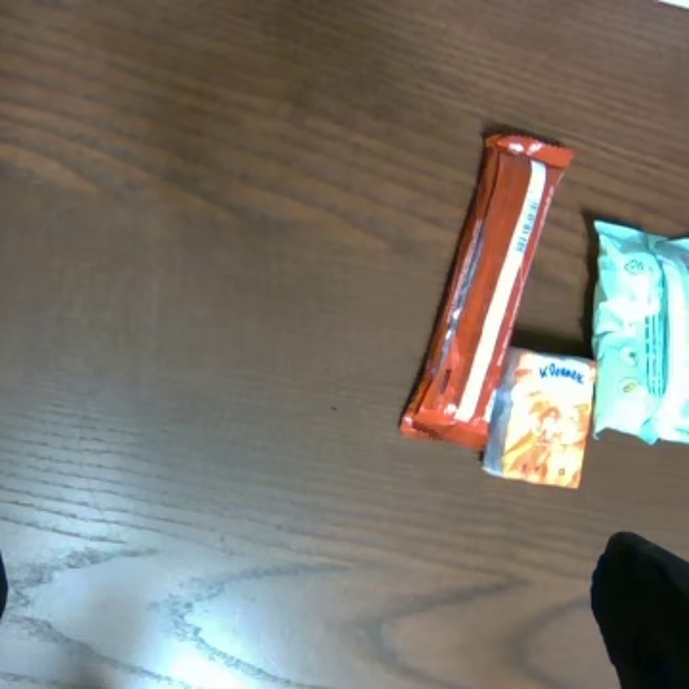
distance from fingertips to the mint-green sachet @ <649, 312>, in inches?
12.7
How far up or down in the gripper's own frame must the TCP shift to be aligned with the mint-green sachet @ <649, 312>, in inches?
down: 2.4
